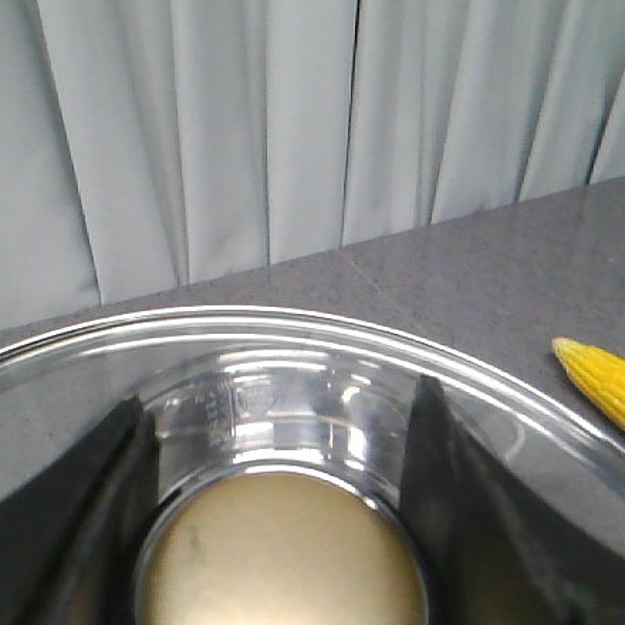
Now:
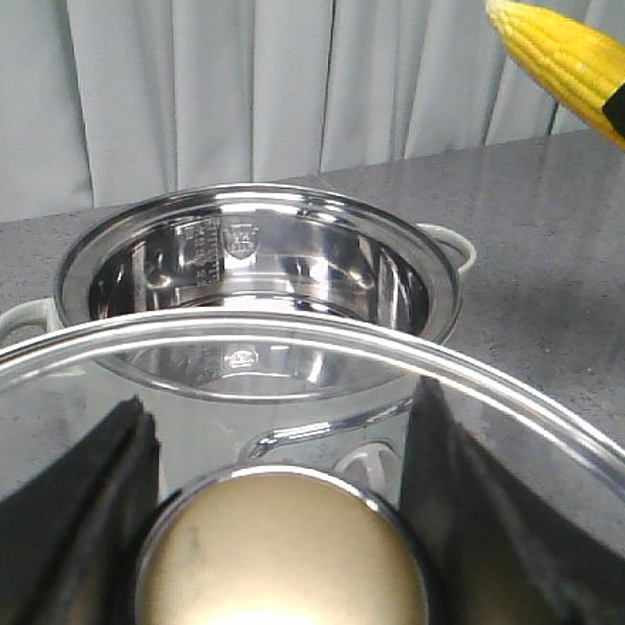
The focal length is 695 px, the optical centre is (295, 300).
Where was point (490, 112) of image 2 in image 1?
[524, 169]
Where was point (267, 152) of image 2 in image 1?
[284, 232]
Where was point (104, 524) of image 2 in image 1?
on the gripper
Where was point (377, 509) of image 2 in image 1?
moved
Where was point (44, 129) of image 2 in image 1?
[44, 235]
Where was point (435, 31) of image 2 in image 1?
[463, 95]
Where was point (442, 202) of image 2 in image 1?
[475, 282]
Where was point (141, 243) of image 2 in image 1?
hidden
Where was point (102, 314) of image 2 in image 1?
hidden
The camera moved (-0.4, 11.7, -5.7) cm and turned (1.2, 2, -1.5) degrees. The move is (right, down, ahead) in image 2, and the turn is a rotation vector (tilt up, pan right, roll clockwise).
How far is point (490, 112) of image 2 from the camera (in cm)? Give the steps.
Same point in image 1: (524, 169)
Lens distortion: small
With the camera's turn undone = (524, 169) rotated by (-1.2, -2, 1.5) degrees = (500, 191)
Shift in y = 191 - 112 = 79 px
Pixels from centre = 191 - 300 = -109 px
Depth = (focal length * move down - pixels from centre * move ahead) / shift = (695 * 11.7 - (-109) * (-5.7)) / 79 = (8131.5 - 621.3) / 79 = 7510.2 / 79 = 95.1 cm
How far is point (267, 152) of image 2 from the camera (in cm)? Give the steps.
Same point in image 1: (284, 232)
Lens distortion: small
With the camera's turn undone = (284, 232) rotated by (-1.2, -2, 1.5) degrees = (261, 246)
Shift in y = 246 - 152 = 94 px
Pixels from centre = 246 - 300 = -54 px
Depth = (focal length * move down - pixels from centre * move ahead) / shift = (695 * 11.7 - (-54) * (-5.7)) / 94 = (8131.5 - 307.8) / 94 = 7823.7 / 94 = 83.2 cm
